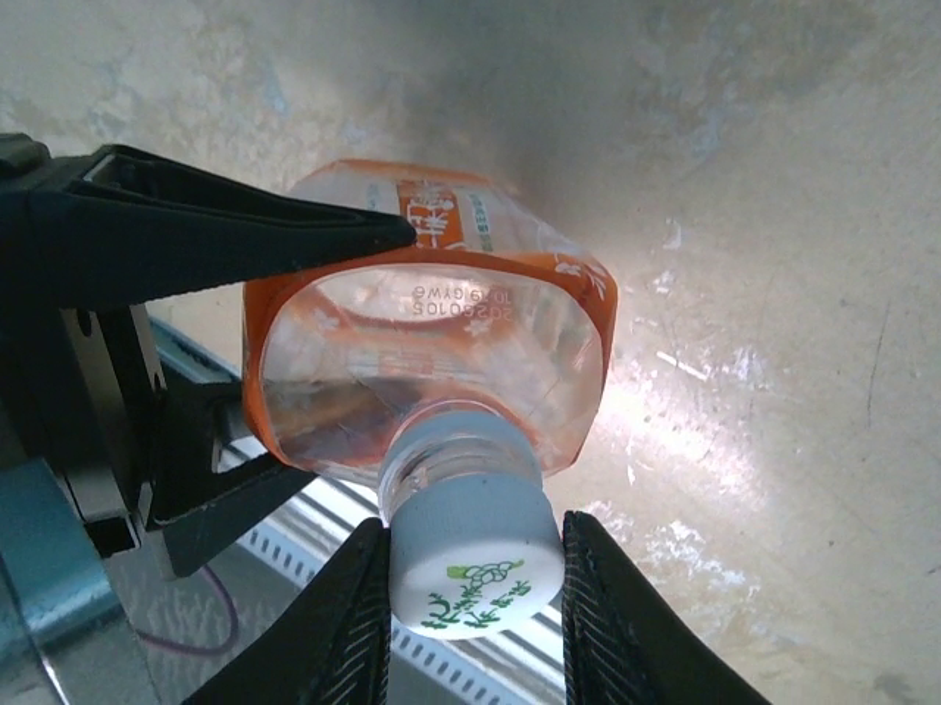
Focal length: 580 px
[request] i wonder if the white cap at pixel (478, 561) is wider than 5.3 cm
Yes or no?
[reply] No.
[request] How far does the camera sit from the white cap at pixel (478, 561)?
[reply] 8 cm.
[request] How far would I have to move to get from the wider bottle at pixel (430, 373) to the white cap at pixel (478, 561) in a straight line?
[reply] 6 cm.
